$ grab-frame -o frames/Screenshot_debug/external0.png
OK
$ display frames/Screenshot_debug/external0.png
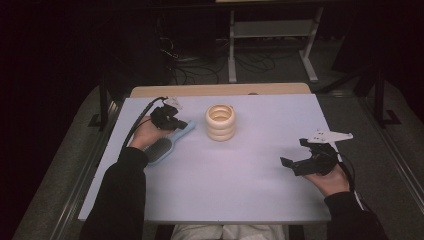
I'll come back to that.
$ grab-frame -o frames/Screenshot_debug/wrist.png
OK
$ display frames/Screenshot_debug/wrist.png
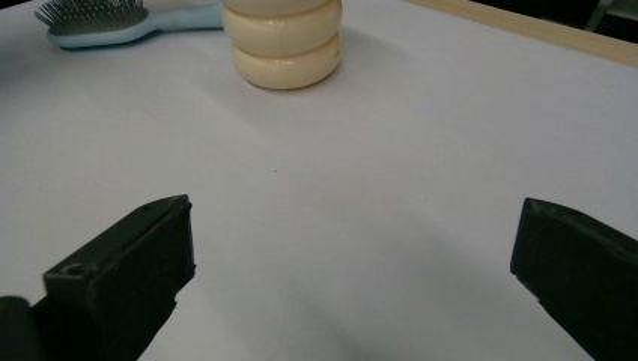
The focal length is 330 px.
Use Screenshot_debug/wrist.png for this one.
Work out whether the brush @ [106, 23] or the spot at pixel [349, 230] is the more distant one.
the brush @ [106, 23]
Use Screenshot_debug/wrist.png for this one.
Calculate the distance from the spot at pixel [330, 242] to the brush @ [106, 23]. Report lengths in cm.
approximately 36.0 centimeters
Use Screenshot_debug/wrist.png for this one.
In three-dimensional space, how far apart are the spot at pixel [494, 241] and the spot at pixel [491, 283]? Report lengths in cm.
approximately 2.7 centimeters
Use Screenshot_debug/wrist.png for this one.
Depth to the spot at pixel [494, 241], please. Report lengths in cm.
approximately 18.7 centimeters
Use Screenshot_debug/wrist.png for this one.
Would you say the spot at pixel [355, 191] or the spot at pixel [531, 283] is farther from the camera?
the spot at pixel [355, 191]
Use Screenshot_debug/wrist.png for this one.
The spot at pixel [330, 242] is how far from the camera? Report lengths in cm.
approximately 19.4 centimeters
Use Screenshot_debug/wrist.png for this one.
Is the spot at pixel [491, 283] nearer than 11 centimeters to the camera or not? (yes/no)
no
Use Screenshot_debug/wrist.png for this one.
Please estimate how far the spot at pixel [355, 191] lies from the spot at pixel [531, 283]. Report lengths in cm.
approximately 13.9 centimeters
